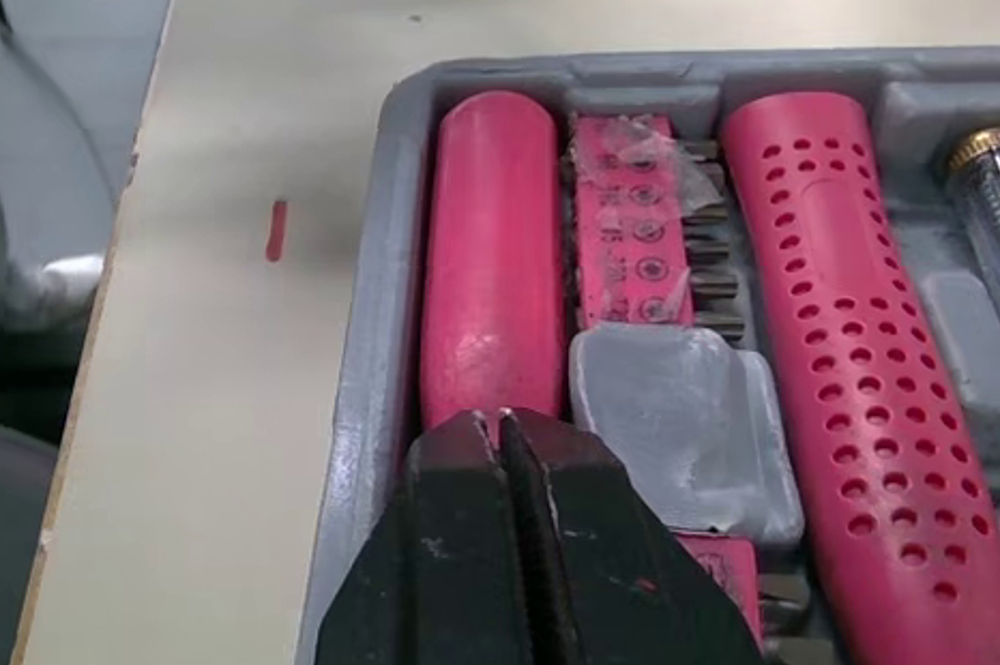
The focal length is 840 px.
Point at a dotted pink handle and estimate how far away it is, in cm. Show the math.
Pixel: (908, 552)
Edges: (791, 438), (955, 396)
Span in the image = √((955 - 791)² + (438 - 396)²) = 169 px
Real span ≈ 2.1 cm
Distance = focal length · real span / span in the image = 840 · 2.1 / 169 = 10.4 cm
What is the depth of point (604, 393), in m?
0.111
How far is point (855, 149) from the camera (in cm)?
13.0
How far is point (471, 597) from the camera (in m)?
0.062
